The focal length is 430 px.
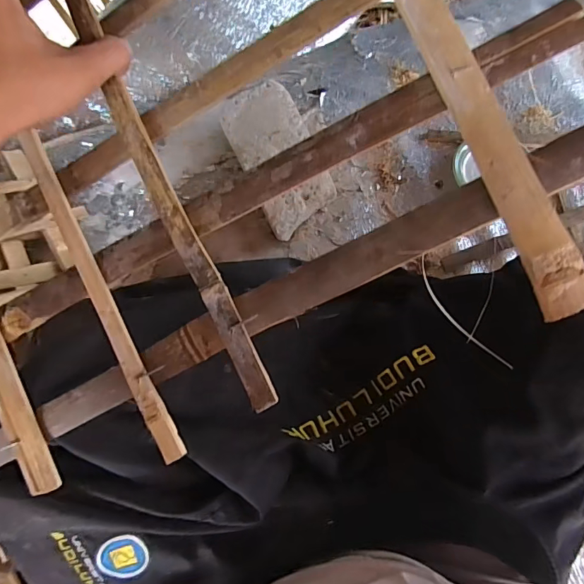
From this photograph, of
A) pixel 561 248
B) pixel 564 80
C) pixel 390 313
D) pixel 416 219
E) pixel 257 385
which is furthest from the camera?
pixel 564 80

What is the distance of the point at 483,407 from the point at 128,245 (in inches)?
14.13

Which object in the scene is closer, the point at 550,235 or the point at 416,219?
the point at 550,235

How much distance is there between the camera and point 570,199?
2.122ft

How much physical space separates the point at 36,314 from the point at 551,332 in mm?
451

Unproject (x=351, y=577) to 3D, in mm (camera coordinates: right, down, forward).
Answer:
(53, 249, 382)

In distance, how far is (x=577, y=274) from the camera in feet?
0.675

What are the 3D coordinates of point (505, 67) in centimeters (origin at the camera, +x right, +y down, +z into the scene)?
(12.1, -12.7, 22.8)

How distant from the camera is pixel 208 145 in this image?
2.403 ft

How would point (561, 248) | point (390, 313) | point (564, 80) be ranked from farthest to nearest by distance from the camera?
point (564, 80), point (390, 313), point (561, 248)

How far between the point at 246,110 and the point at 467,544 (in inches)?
23.74

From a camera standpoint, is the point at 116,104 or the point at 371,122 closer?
the point at 371,122

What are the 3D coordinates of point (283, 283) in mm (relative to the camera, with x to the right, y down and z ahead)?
(-4, -6, 274)

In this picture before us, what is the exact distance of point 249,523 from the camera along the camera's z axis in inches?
15.75

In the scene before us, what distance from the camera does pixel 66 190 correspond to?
31.3 centimetres

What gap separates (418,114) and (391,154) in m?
0.482

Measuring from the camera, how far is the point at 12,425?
1.092ft

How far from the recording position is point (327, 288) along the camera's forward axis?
0.858 ft

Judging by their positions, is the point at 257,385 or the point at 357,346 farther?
the point at 357,346

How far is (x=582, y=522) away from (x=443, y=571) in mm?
157

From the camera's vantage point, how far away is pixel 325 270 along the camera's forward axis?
0.261 meters

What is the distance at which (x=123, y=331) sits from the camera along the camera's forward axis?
302 mm

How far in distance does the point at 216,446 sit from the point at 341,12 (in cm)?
35.6
